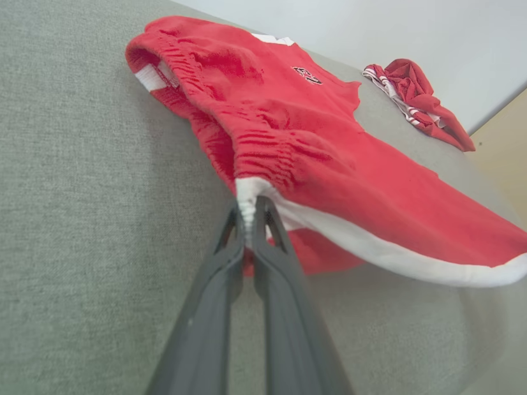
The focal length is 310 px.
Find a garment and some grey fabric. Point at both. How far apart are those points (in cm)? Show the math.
Garment: pixel (401, 80), depth ≈ 52.6 cm
Grey fabric: pixel (32, 196), depth ≈ 14.2 cm
Difference across the image ≈ 40.3 cm
Depth difference = 52.6 − 14.2 = 38.4 cm
Total distance = √(difference across the image² + depth difference²) = √(40.3² + 38.4²) = 55.7 cm
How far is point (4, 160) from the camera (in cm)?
14.5
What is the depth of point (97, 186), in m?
0.16
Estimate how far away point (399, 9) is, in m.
0.71
